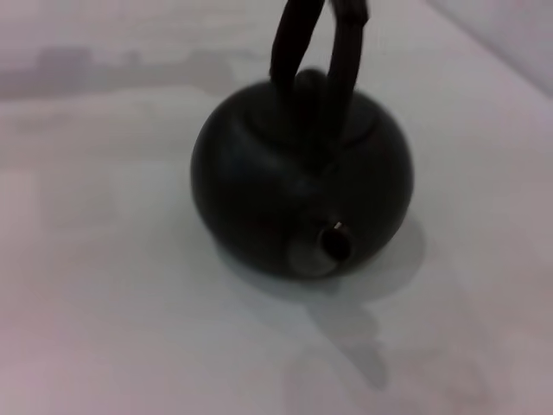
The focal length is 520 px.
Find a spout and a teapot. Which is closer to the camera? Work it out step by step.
Spout: at (333, 245), depth: about 20.5 cm
Teapot: at (298, 185), depth: about 24.4 cm
Compare the depths: 20.5 < 24.4
Answer: spout
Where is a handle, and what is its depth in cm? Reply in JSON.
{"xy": [346, 59], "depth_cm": 22.0}
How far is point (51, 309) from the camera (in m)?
0.28
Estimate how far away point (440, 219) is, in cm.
34.6
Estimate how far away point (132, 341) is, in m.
0.26
